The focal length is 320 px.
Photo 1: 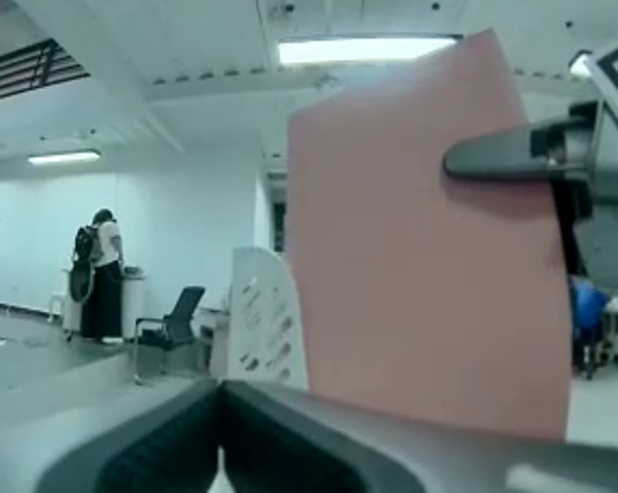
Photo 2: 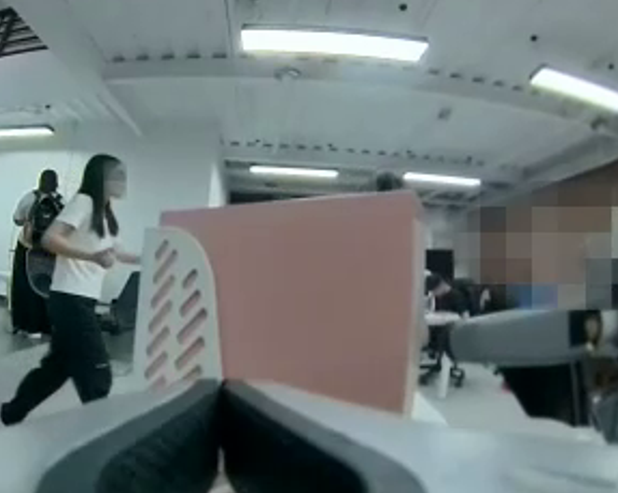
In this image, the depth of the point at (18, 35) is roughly 2.2m.
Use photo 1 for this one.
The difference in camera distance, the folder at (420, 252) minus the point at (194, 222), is -3.3m.
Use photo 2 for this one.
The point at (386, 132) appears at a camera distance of 4.0m.
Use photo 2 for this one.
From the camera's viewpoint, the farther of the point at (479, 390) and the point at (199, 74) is the point at (479, 390).
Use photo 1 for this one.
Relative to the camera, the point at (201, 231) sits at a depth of 3.5m.
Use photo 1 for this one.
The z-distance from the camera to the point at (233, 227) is 3.6m.
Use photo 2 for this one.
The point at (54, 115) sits 3.0m from the camera.
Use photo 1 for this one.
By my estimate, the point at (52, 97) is 2.6m from the camera.
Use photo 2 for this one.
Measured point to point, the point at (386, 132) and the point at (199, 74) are 2.5m apart.
